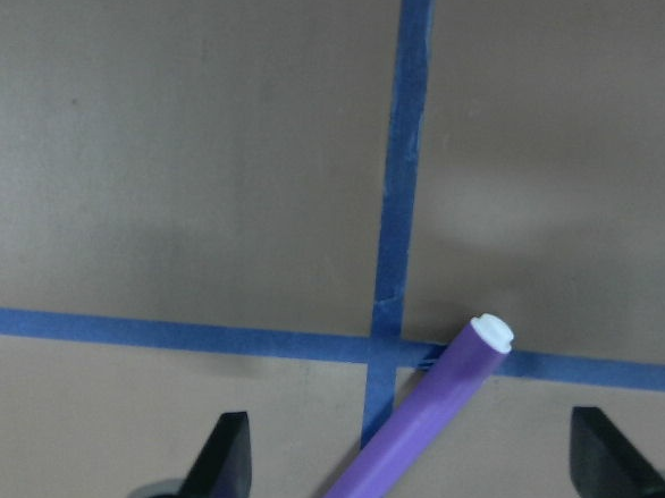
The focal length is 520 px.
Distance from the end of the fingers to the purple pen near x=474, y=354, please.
2.9 cm.
